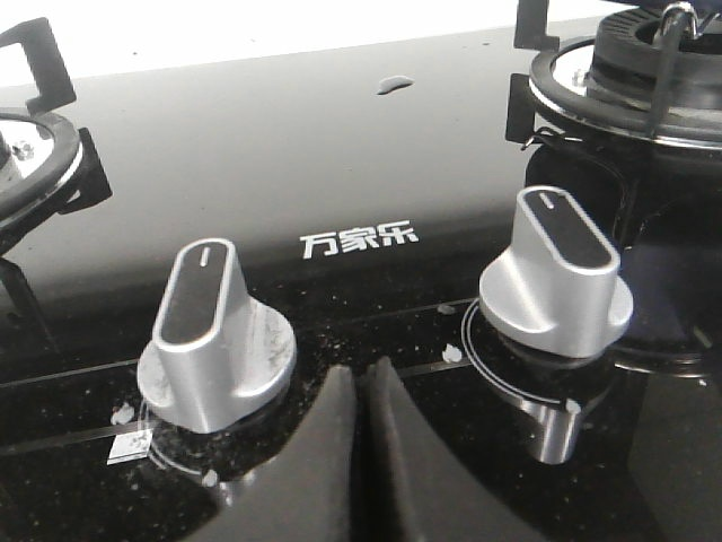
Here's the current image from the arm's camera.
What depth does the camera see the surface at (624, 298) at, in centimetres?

About 15.6 cm.

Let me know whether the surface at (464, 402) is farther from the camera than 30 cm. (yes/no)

No.

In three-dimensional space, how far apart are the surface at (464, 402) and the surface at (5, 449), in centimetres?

About 12.9 cm.

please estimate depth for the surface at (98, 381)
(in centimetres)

About 17.6 cm.

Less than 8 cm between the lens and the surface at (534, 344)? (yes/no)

No.

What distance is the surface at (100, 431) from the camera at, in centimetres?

About 15.9 cm.

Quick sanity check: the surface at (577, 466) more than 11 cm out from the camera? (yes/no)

Yes.

